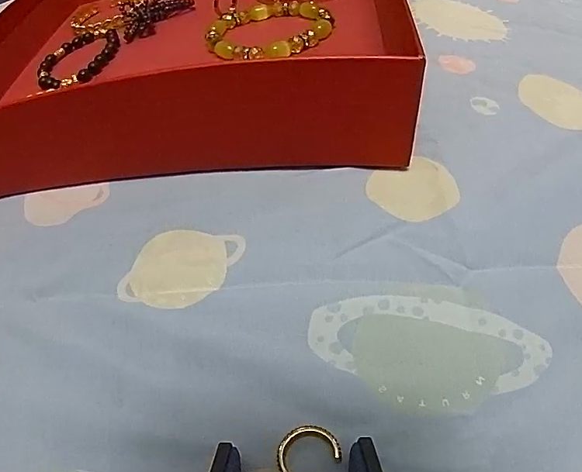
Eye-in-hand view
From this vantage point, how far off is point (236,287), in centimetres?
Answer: 15.3 centimetres
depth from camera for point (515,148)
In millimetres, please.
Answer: 186 millimetres
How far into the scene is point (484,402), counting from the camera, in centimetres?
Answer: 12.1 centimetres
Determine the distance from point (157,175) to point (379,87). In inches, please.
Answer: 3.7 inches
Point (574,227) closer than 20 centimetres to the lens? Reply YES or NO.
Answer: YES
